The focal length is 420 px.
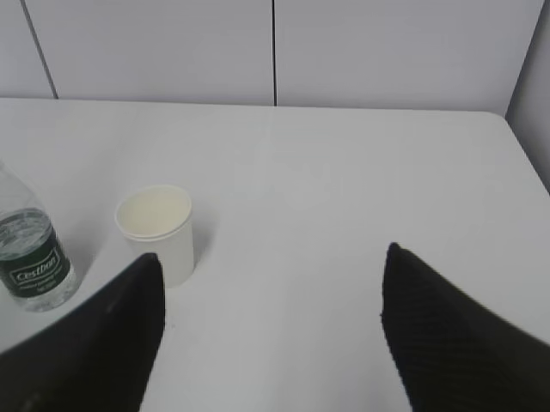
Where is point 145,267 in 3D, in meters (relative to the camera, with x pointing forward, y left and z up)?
(0.104, 0.032, -0.019)

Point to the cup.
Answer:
(157,231)

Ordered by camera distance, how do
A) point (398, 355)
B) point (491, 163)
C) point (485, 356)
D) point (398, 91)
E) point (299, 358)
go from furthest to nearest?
point (398, 91)
point (491, 163)
point (299, 358)
point (398, 355)
point (485, 356)

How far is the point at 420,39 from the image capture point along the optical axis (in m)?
0.666

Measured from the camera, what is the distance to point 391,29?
659 millimetres

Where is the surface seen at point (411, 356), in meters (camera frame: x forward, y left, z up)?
(0.099, -0.031, -0.039)

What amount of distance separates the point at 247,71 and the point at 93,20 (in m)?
0.258

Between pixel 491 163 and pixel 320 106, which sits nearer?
pixel 491 163

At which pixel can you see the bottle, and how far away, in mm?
(33,254), 386 mm

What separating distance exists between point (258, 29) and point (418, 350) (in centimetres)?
65.2

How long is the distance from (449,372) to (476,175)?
1.833 feet

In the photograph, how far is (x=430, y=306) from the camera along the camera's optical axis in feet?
0.300

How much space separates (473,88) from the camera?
27.86 inches

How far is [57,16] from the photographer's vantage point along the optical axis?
68.6 centimetres

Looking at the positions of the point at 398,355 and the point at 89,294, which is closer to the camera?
the point at 398,355

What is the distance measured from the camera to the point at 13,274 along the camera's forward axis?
38.5 cm

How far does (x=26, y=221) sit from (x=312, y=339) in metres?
0.280

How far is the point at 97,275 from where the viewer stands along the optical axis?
0.462m

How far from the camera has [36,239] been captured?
0.386 meters
